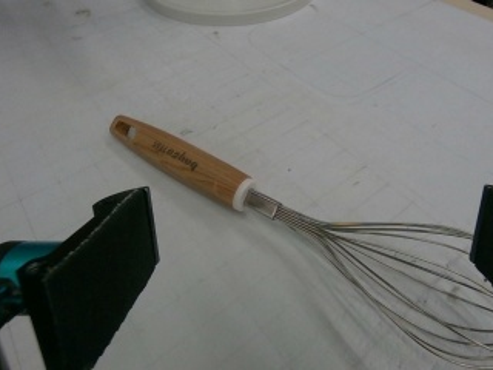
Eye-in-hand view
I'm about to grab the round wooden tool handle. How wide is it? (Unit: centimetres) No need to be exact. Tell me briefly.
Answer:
Around 2 centimetres, I'd say.
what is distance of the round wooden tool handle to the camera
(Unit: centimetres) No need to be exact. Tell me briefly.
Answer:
Looks like 20 centimetres.
